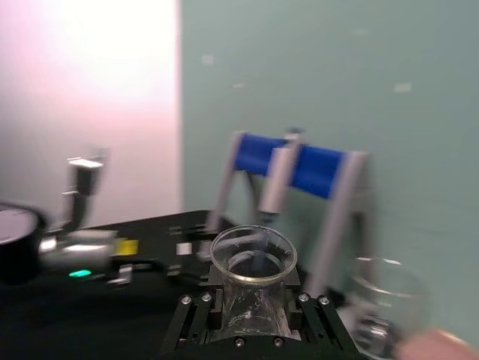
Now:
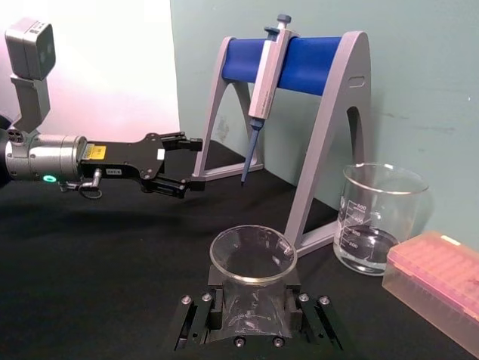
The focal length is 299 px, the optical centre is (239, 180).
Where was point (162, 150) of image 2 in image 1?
[185, 245]
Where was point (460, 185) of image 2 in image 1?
[458, 284]
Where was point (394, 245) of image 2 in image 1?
[402, 339]
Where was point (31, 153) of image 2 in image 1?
[71, 249]
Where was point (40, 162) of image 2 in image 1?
[77, 257]
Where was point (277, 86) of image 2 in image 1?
[289, 185]
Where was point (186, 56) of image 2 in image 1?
[193, 132]
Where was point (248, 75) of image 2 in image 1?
[259, 168]
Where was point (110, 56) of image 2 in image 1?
[122, 129]
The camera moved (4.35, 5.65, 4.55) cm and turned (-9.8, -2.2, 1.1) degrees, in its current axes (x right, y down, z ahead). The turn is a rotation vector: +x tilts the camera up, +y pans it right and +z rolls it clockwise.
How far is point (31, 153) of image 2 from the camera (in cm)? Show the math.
Match in image 1: (71, 249)
Lens distortion: small
Corrected for the turn = (71, 249) rotated by (9.8, 2.2, -1.1) degrees = (90, 199)
Shift in x = 90 − 31 = 59 px
Pixels from centre = 90 − 239 = -149 px
Depth = (focal length × move right − pixels from centre × move ahead) / shift = (299 × 4.35 − (-149) × 4.55) / 59 = (1300.65 − (-677.95)) / 59 = 1978.6 / 59 = 33.5 cm
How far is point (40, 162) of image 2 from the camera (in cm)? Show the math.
Match in image 1: (77, 257)
Lens distortion: small
Corrected for the turn = (77, 257) rotated by (9.8, 2.2, -1.1) degrees = (97, 206)
Shift in x = 97 − 40 = 57 px
Pixels from centre = 97 − 239 = -142 px
Depth = (focal length × move right − pixels from centre × move ahead) / shift = (299 × 4.35 − (-142) × 4.55) / 57 = (1300.65 − (-646.1)) / 57 = 1946.75 / 57 = 34.2 cm
